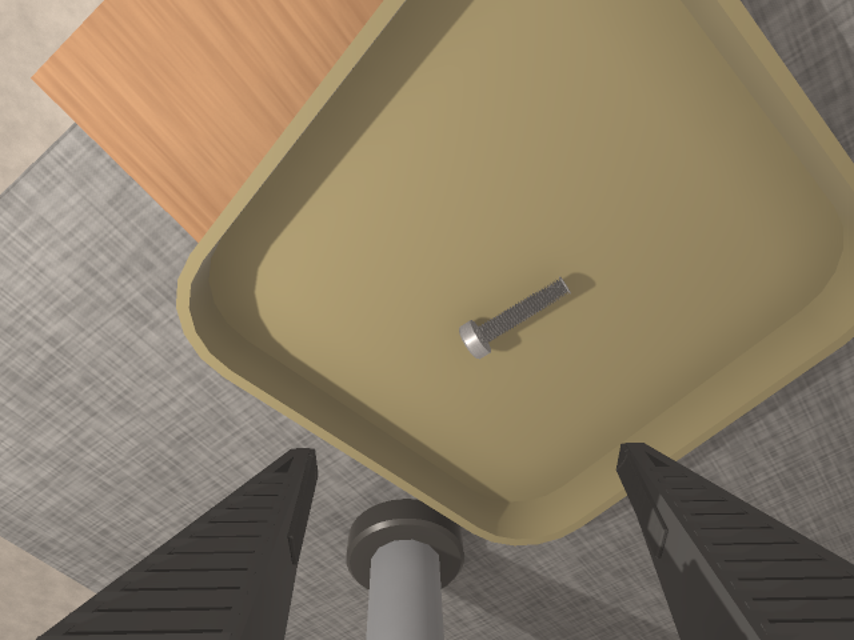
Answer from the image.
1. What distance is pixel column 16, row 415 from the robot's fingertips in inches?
14.4 inches
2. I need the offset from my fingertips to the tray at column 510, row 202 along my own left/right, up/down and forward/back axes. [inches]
right: 1.5 inches, up: 0.3 inches, forward: 7.7 inches
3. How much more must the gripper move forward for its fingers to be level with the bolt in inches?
7.2 inches
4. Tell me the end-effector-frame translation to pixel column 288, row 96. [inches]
left: 3.0 inches, up: 2.5 inches, forward: 7.7 inches
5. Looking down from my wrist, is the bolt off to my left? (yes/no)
no
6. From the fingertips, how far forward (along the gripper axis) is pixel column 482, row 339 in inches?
7.1 inches
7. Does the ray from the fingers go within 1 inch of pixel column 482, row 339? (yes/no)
no
